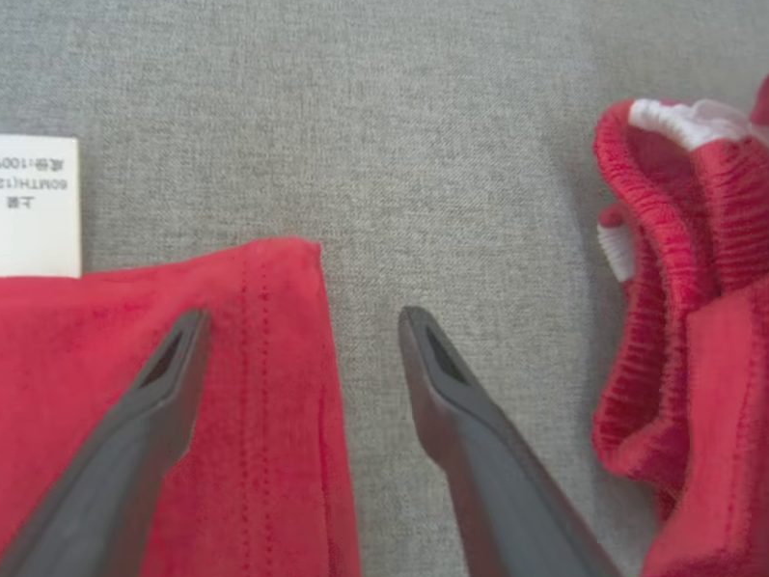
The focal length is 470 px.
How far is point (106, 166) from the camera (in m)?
0.120
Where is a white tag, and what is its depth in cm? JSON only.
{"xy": [16, 170], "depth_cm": 10.5}
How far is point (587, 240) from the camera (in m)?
0.137
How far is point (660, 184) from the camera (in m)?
0.120
